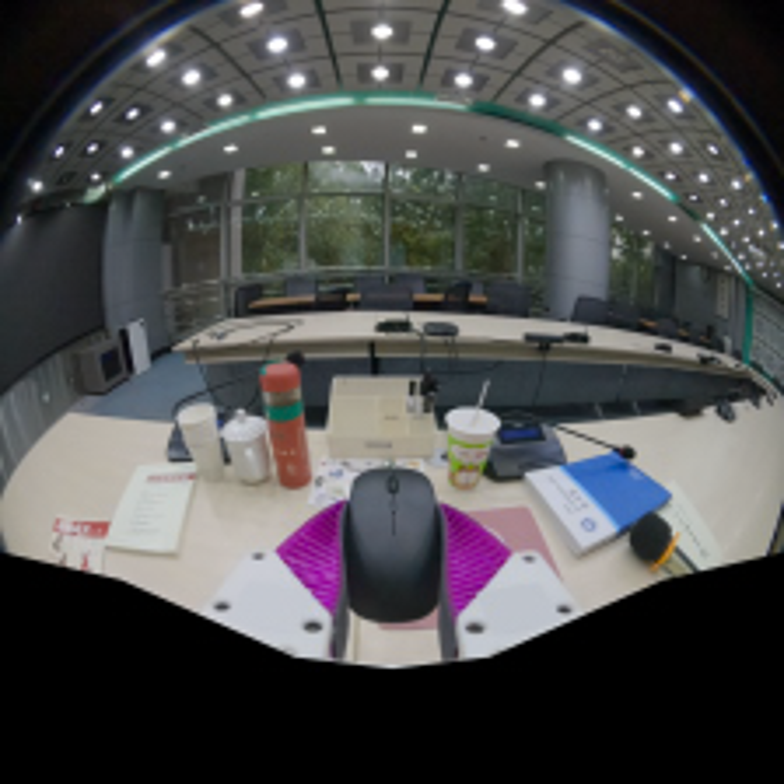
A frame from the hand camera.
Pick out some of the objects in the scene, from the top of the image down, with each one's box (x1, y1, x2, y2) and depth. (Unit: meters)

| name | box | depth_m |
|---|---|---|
| red thermos bottle | [262, 364, 312, 490] | 0.457 |
| beige desk organizer box | [326, 378, 438, 458] | 0.642 |
| white cup | [175, 402, 224, 480] | 0.464 |
| white green paper cup | [444, 406, 500, 490] | 0.467 |
| white ceramic lidded mug | [220, 410, 270, 483] | 0.481 |
| blue white book | [525, 452, 672, 556] | 0.433 |
| white paper booklet | [308, 458, 424, 508] | 0.557 |
| pink folder | [378, 508, 560, 630] | 0.436 |

